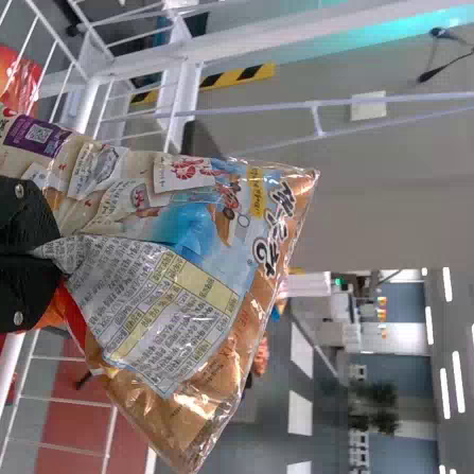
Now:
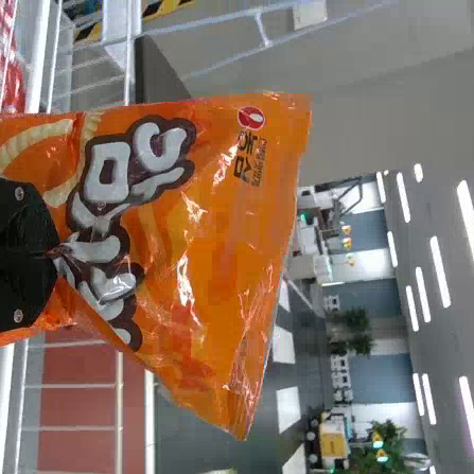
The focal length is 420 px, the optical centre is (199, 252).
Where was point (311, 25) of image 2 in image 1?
[368, 120]
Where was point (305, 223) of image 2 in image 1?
[340, 288]
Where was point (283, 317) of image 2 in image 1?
[304, 383]
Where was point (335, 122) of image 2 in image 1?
[383, 216]
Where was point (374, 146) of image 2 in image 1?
[422, 243]
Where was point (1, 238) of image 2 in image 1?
on the gripper
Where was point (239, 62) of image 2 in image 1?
[289, 145]
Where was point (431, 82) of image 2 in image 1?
out of view
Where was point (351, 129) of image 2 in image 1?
[399, 225]
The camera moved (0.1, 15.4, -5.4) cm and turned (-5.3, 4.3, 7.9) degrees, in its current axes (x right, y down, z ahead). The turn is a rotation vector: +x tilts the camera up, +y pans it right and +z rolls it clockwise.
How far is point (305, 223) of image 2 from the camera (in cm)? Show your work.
In image 1: (340, 288)
Lens distortion: small
Without the rotation = (340, 288) rotated by (5.3, -4.3, -7.9) degrees = (306, 232)
Shift in y = 232 − 223 = 9 px, too small to triangulate
Depth by eye ≈ 747.2 cm
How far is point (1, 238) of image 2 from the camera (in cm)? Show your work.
In image 1: it moves with the camera, so can't triangulate
Depth by eye ≈ 14.1 cm
